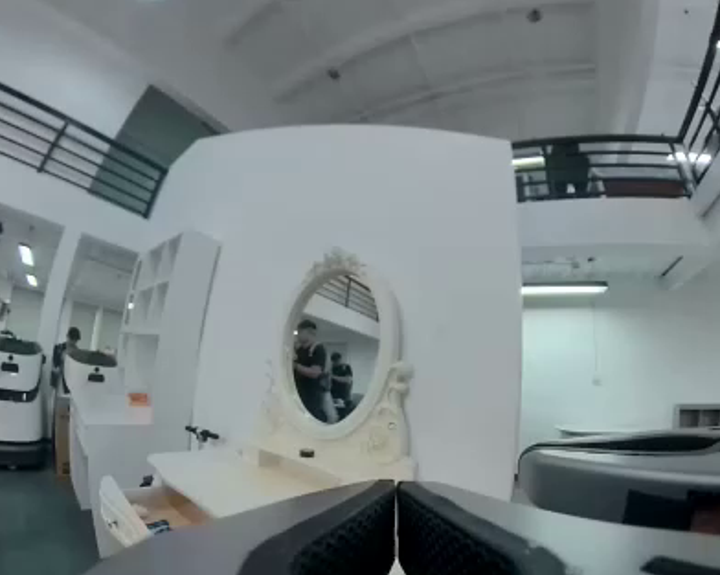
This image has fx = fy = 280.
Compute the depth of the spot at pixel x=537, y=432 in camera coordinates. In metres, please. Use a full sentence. Judging by eye, the spot at pixel x=537, y=432 is 2.39 metres from the camera.
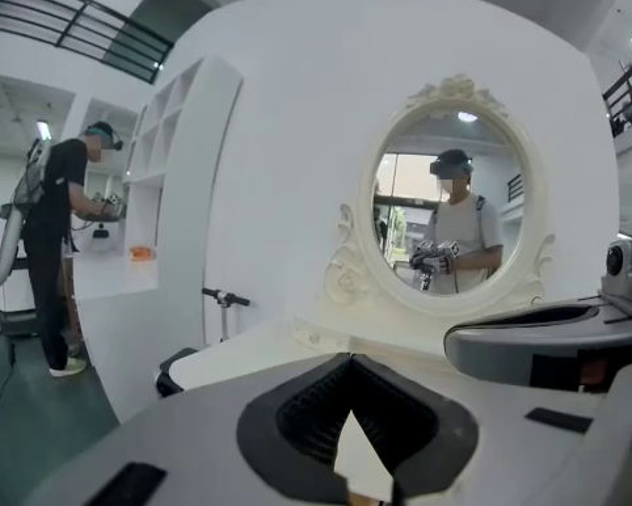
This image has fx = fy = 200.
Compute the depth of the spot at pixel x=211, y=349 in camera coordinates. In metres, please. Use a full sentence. Judging by eye, the spot at pixel x=211, y=349 is 0.46 metres from the camera.
